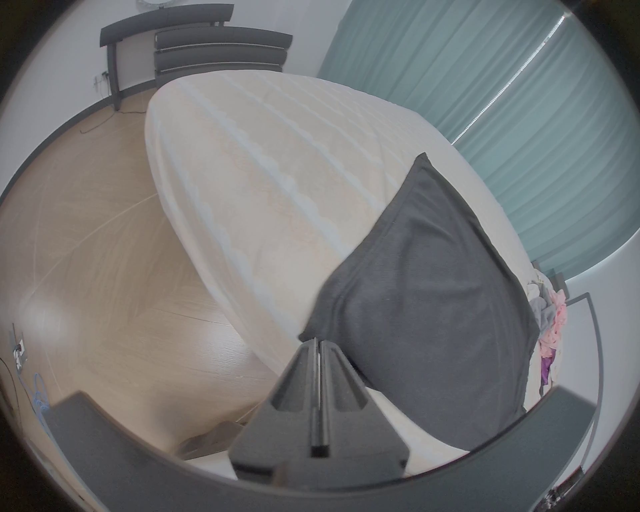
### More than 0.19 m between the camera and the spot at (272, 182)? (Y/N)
N

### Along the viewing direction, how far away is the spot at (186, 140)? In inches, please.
~5.5 in

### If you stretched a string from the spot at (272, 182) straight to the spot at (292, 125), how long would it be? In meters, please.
~0.116 m

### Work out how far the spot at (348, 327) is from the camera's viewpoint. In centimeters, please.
~10.7 cm

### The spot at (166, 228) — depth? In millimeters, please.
~469 mm

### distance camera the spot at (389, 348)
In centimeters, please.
~11.2 cm

